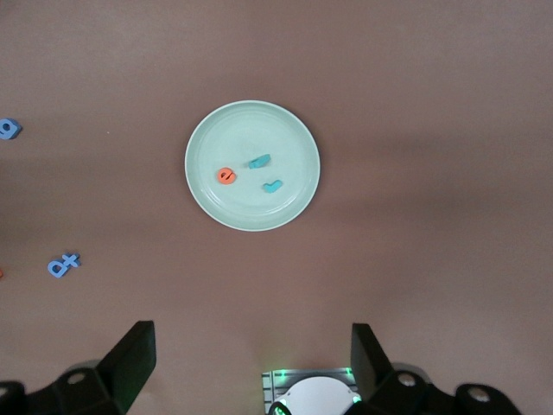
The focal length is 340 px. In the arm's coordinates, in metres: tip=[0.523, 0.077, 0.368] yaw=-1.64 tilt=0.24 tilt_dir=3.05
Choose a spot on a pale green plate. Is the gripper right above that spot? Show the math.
Pale green plate: pixel (240, 131)
Spot straight below the gripper: (269, 162)
Offset right in the image ≈ -0.041 m
Offset up in the image ≈ 0.047 m
Image right, in the arm's axes = (cos(yaw), sin(yaw)) = (cos(-1.64), sin(-1.64)) = (-0.069, -0.998)
Image up, in the arm's axes = (-sin(yaw), cos(yaw)) = (0.998, -0.069)
Move = offset right * image right + offset up * image up = -0.041 * (-0.069, -0.998) + 0.047 * (0.998, -0.069) = (0.050, 0.038) m
Goal = tip + move = (0.523, 0.077) + (0.050, 0.038) = (0.573, 0.115) m
Length of the move = sqrt(0.050^2 + 0.038^2) = 0.063 m
Lined up (within 0.02 m)? 0.063 >= 0.02, so no
